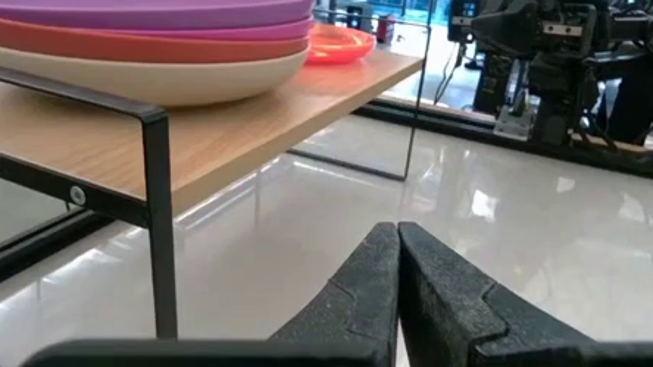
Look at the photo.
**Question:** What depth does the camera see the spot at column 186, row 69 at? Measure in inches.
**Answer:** Roughly 10 inches.

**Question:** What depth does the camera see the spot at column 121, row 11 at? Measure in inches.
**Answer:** Roughly 9 inches.

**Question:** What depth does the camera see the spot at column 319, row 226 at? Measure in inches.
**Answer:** Roughly 19 inches.

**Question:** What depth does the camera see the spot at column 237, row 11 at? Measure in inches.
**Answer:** Roughly 10 inches.

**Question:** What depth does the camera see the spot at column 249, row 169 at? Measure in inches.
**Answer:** Roughly 10 inches.

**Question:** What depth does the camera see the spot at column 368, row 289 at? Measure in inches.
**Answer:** Roughly 3 inches.

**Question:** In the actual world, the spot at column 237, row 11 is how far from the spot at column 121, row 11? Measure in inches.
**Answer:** Roughly 2 inches.

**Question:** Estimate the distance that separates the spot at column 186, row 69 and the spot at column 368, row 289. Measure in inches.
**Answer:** Roughly 8 inches.

